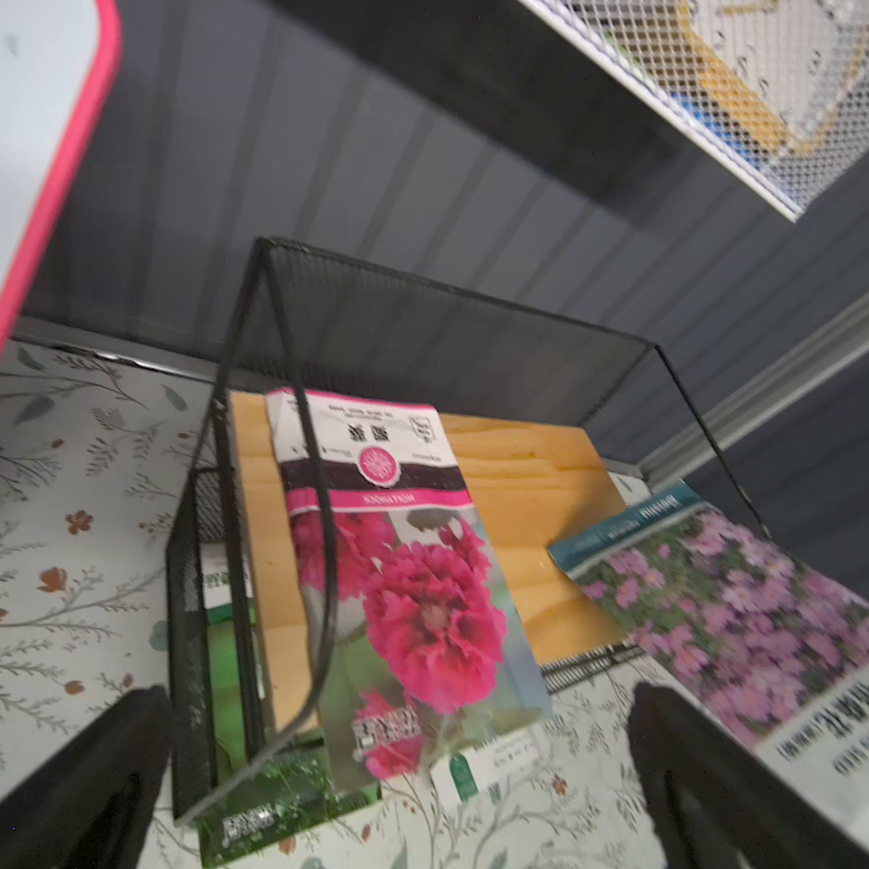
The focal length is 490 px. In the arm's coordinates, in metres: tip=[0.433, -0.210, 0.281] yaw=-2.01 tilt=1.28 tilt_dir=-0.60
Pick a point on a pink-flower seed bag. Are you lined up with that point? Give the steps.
Pink-flower seed bag: pixel (422, 604)
Spot straight below the gripper: (163, 862)
Error right in the picture ≈ 0.063 m
Error up in the picture ≈ 0.075 m
Picture right, in the arm's axes = (cos(yaw), sin(yaw)) = (cos(-2.01), sin(-2.01)) = (-0.425, -0.905)
Picture up, in the arm's axes = (-sin(yaw), cos(yaw)) = (0.905, -0.425)
Move = error right × picture right + error up × picture up = 0.063 × (-0.425, -0.905) + 0.075 × (0.905, -0.425) = (0.041, -0.089) m
Goal = tip + move = (0.433, -0.210) + (0.041, -0.089) = (0.474, -0.299) m
Distance to move = √(0.041² + (-0.089)²) = 0.098 m
Lined up (within 0.02 m)? 0.098 ≥ 0.02, so no
